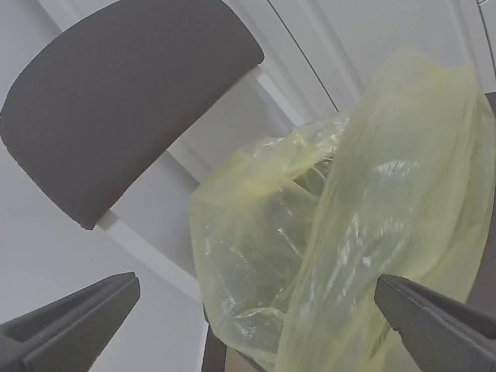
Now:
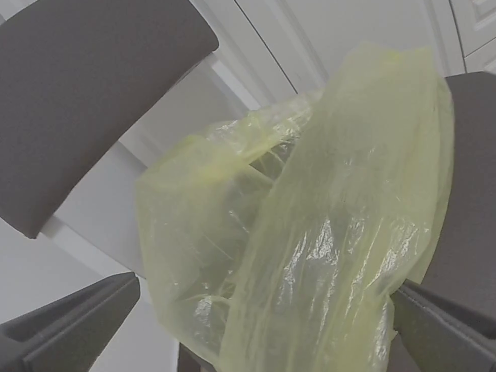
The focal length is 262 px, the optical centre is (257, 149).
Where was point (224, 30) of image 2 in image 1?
[269, 45]
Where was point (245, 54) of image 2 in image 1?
[287, 68]
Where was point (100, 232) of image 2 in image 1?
[137, 230]
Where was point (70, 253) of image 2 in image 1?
[123, 245]
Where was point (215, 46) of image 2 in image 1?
[261, 59]
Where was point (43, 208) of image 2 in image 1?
[102, 202]
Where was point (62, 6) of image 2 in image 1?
[123, 17]
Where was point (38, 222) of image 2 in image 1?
[96, 214]
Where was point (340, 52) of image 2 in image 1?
[377, 67]
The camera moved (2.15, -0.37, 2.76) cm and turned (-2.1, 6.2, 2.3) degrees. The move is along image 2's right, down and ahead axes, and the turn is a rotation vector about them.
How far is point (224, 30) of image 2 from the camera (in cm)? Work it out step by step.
Same point in image 1: (269, 45)
Lens distortion: too large to triangulate
Estimated depth ≈ 46.3 cm
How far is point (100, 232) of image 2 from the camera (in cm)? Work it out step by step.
Same point in image 1: (137, 230)
Lens distortion: too large to triangulate
Estimated depth ≈ 63.1 cm
